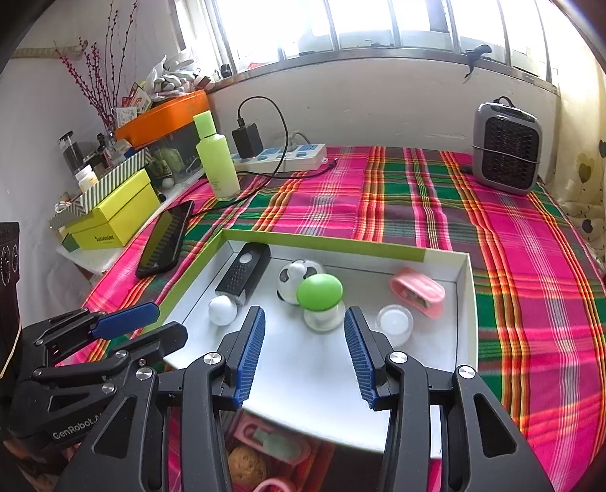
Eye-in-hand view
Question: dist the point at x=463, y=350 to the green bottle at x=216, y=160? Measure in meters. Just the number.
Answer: 0.383

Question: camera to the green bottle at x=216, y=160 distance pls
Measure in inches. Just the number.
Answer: 13.2

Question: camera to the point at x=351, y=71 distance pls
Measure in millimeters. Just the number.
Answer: 416

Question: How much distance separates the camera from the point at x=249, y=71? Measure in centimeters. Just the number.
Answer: 47.7

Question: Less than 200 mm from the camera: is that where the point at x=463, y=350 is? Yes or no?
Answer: Yes.

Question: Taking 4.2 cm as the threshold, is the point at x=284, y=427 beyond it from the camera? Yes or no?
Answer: Yes.

